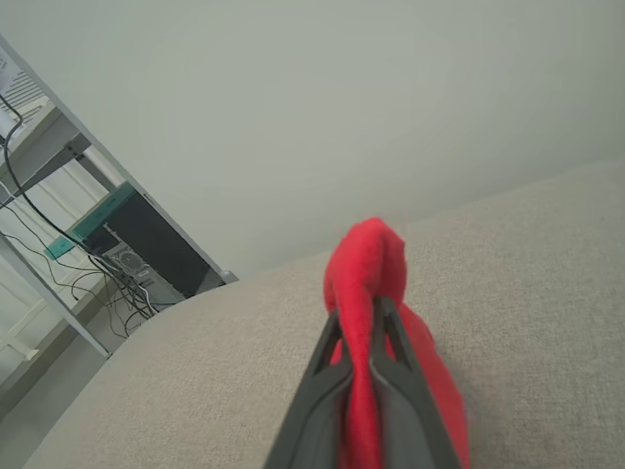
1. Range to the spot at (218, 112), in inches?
28.3 in
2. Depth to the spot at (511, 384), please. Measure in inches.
8.8 in
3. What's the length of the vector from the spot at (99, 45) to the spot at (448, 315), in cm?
72.2 cm
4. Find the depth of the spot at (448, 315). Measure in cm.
29.3 cm
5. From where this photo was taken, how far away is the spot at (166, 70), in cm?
70.0 cm
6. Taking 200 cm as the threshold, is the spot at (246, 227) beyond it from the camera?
No
